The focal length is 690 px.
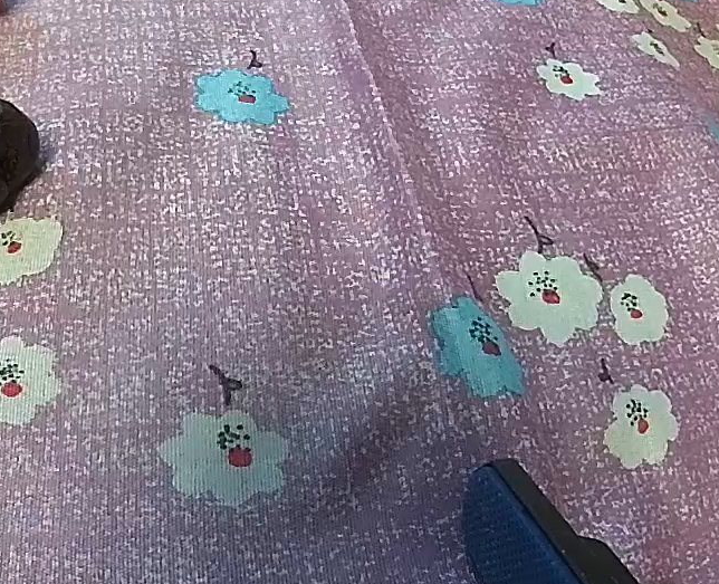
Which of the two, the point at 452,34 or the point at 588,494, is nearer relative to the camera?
the point at 588,494

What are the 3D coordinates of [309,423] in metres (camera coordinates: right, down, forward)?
(-0.008, 0.023, 0.120)

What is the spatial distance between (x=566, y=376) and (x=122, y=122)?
0.112m

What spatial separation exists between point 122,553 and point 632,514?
0.096m

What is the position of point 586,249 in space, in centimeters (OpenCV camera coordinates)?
(5.5, -0.9, 15.8)

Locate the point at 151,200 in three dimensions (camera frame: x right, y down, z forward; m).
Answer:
(-0.043, -0.019, 0.138)

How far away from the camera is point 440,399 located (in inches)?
5.04

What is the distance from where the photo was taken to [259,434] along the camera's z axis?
116 millimetres

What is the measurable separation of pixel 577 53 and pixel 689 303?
3.52 inches

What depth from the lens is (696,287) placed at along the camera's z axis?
0.159m

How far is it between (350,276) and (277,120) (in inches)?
1.77

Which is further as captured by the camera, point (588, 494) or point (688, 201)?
point (688, 201)

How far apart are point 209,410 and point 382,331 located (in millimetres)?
37

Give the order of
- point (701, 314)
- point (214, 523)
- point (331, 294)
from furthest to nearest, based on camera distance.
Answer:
point (701, 314) > point (331, 294) > point (214, 523)

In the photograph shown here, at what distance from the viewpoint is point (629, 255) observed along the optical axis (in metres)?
0.160

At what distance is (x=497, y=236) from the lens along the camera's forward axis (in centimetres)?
15.3

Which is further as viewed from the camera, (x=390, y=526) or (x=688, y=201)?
(x=688, y=201)

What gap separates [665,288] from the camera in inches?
6.18

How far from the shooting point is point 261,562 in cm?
10.4

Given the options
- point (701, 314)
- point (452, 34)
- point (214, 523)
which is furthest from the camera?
point (452, 34)

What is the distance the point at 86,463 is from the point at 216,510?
23 mm

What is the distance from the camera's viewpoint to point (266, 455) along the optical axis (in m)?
0.115

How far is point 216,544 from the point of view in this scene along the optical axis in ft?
0.342
